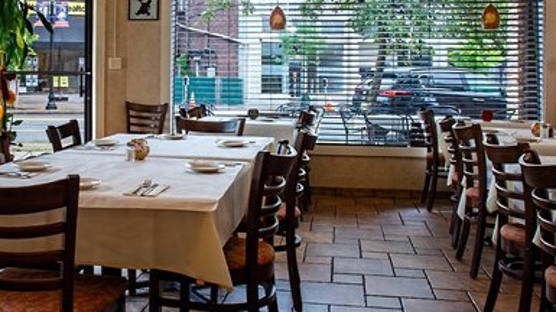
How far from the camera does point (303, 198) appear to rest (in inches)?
216

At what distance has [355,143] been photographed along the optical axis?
660 cm

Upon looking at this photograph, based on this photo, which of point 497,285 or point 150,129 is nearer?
point 497,285

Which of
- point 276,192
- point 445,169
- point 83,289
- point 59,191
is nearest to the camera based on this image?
point 59,191

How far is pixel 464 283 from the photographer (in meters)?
3.74

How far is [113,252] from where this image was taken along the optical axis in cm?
214

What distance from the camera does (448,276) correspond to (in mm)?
3883

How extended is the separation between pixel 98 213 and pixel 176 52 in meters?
4.90

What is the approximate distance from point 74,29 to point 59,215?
5.04 metres

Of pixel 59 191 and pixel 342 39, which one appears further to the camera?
pixel 342 39

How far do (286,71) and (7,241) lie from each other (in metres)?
4.84

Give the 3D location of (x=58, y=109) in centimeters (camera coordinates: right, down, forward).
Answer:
(-234, -50, 666)

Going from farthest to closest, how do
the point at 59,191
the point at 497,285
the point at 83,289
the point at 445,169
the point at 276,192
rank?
the point at 445,169 > the point at 497,285 > the point at 276,192 > the point at 83,289 > the point at 59,191

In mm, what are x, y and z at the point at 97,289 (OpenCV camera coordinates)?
(-603, 444, 2114)

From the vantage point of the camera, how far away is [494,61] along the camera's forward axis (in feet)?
21.0

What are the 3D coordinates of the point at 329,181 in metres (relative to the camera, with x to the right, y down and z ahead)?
(0.53, 0.26, 6.59)

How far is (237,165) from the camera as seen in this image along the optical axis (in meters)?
2.88

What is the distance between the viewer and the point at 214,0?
6726mm

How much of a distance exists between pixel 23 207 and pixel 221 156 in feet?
4.97

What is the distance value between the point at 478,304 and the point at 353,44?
12.2ft

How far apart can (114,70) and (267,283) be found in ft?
15.1

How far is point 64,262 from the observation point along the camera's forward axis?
70.8 inches

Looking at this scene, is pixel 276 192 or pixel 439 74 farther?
pixel 439 74
